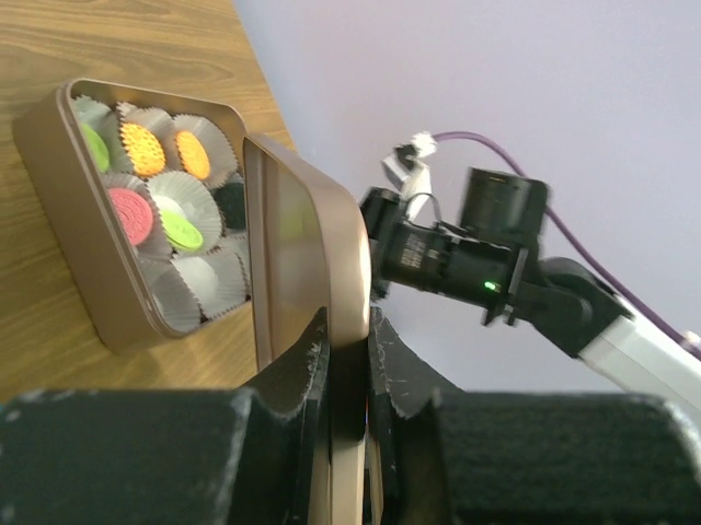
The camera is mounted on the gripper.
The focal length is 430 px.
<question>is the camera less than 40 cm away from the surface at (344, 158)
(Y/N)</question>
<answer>N</answer>
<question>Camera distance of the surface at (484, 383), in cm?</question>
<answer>75.6 cm</answer>
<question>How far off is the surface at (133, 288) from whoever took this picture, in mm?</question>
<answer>266 mm</answer>
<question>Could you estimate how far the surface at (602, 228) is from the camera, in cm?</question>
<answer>60.8 cm</answer>
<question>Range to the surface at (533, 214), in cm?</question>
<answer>33.9 cm</answer>
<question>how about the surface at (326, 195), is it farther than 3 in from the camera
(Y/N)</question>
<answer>Y</answer>
